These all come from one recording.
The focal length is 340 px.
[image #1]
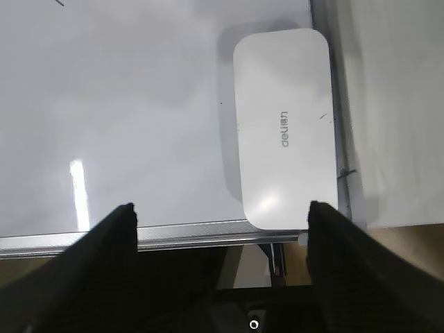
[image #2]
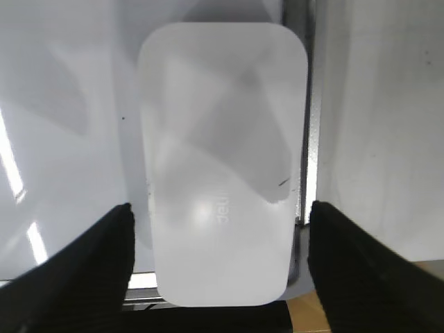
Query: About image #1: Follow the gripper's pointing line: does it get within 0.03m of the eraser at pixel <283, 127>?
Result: no
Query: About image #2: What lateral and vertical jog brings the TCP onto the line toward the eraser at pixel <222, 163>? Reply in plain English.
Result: To face the eraser at pixel <222, 163> head-on, the hand should translate 0.001m right and 0.010m up.
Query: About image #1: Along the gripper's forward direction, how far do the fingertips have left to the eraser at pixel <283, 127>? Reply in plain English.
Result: The fingertips would draw even with the eraser at pixel <283, 127> after a forward move of 0.115m.
